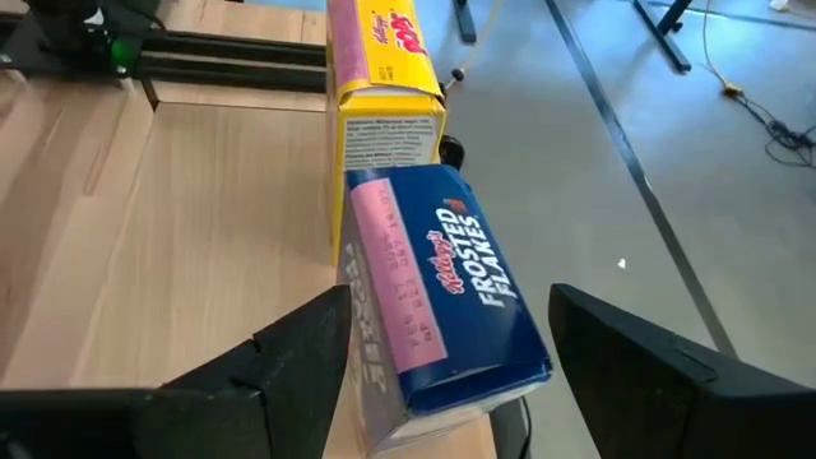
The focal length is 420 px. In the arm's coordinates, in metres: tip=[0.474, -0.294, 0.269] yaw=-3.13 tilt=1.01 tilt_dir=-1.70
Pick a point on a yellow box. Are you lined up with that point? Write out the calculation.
Yellow box: at (384, 77)
Where the gripper would land if lowered straight down: (455, 300)
Error right in the picture ≈ -0.024 m
Error up in the picture ≈ 0.080 m
Picture right, in the arm's axes = (cos(yaw), sin(yaw)) = (cos(-3.13), sin(-3.13)) = (-1.000, -0.012)
Picture up, in the arm's axes = (-sin(yaw), cos(yaw)) = (0.012, -1.000)
Move = error right × picture right + error up × picture up = -0.024 × (-1.000, -0.012) + 0.080 × (0.012, -1.000) = (0.025, -0.080) m
New position = tip + move = (0.474, -0.294) + (0.025, -0.080) = (0.499, -0.374) m
Distance to move = √(0.025² + (-0.080)²) = 0.084 m
Lined up (within 0.02 m)? 0.084 ≥ 0.02, so no
